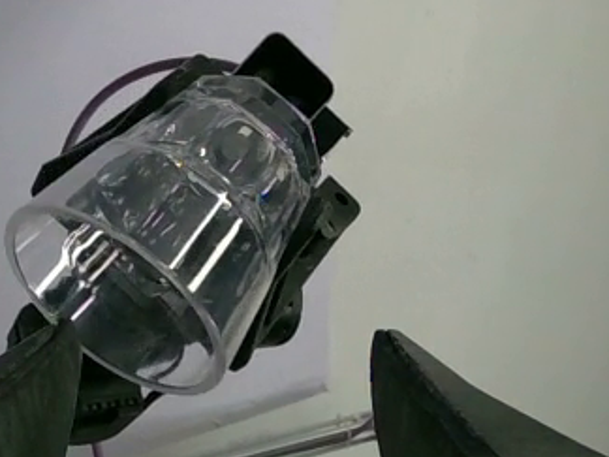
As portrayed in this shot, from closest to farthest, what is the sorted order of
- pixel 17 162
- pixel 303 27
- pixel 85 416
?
pixel 85 416 → pixel 17 162 → pixel 303 27

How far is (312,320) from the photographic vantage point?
1017 mm

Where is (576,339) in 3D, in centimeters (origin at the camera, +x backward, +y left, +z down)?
(-127.4, -45.8, 18.9)

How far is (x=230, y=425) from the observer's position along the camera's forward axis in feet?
3.265

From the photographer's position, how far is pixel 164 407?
0.937 metres

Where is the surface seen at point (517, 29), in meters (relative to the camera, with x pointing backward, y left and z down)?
(-1.053, -0.295, -0.277)

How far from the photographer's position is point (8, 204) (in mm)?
765

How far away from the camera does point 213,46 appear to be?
823mm

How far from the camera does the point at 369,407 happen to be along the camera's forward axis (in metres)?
1.111

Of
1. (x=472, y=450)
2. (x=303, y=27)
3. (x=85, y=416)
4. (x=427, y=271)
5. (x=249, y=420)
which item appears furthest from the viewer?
(x=427, y=271)

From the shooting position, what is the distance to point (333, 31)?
92.3 cm

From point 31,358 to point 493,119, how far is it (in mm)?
1024

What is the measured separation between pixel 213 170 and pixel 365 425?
0.856 meters

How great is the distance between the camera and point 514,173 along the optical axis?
112.0 cm

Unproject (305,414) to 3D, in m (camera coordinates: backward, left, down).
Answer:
(-1.054, -0.001, 0.268)

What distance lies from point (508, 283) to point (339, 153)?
15.07 inches

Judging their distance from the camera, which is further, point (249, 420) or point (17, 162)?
point (249, 420)

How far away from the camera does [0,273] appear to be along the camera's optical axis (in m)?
0.779

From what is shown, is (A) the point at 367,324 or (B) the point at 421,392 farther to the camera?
(A) the point at 367,324

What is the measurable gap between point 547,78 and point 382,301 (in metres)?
0.405

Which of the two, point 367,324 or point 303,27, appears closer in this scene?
point 303,27

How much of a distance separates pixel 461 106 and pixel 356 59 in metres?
0.184

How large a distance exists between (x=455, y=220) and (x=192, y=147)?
0.944 meters
